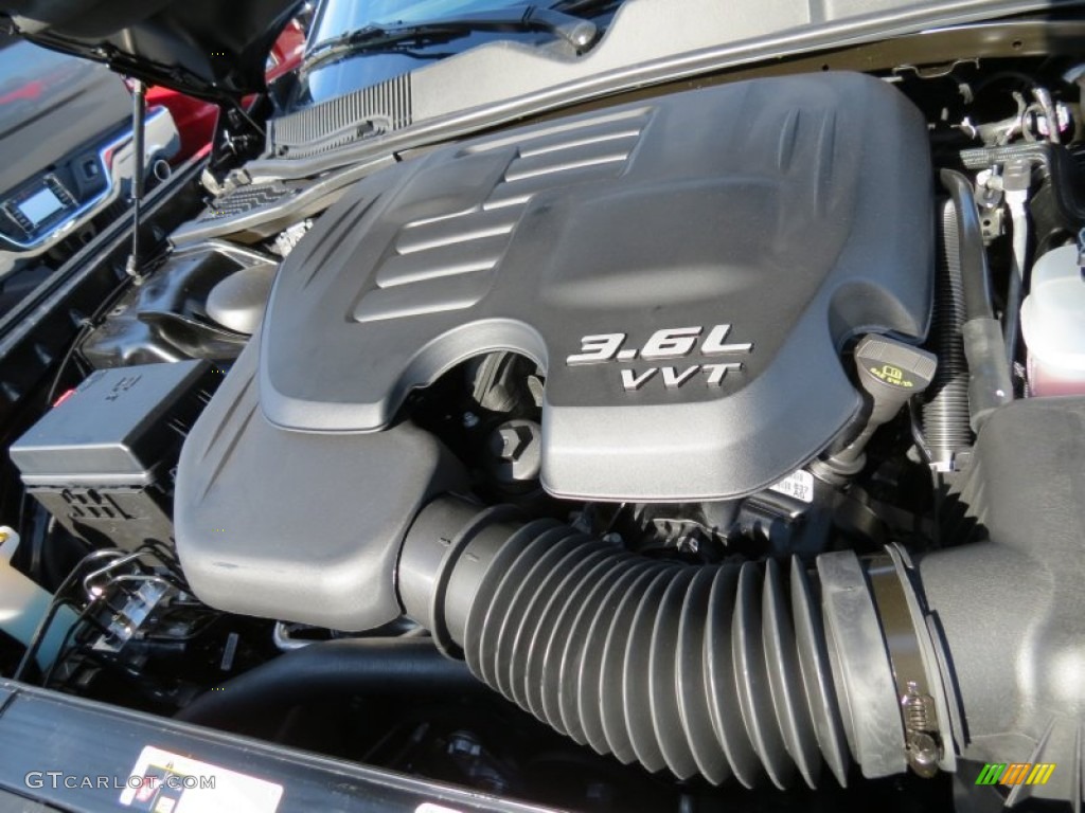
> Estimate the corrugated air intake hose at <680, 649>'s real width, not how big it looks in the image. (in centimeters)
12.6cm
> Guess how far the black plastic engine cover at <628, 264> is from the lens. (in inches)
29.4in
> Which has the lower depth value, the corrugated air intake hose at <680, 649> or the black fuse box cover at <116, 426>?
The corrugated air intake hose
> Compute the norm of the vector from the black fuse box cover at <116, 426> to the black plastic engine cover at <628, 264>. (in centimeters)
52.6cm
